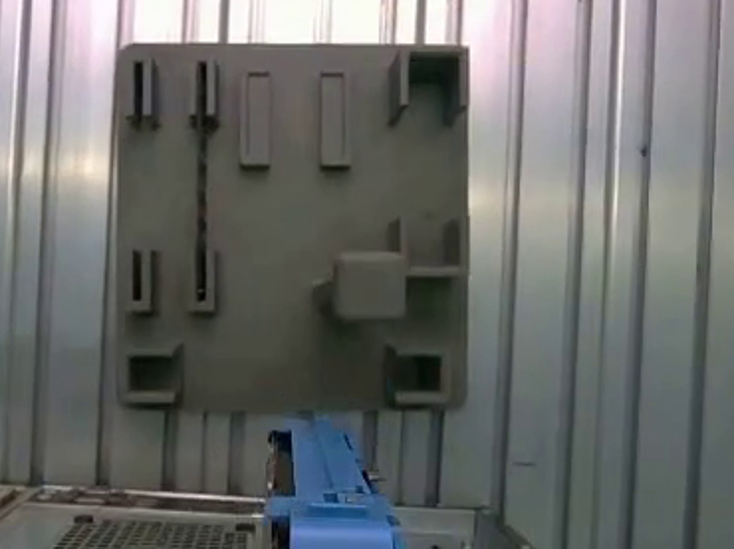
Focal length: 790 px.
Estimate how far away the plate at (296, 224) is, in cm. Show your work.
Physical span ≈ 20.5 cm
Edge pixels: (116, 228), (469, 228)
Span in the image = 469 − 116 = 353 px
Depth = focal length × physical span / span in the image = 790 × 20.5 / 353 = 45.9 cm
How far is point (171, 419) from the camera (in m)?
0.477
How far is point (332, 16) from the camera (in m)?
0.478
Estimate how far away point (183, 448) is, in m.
0.475
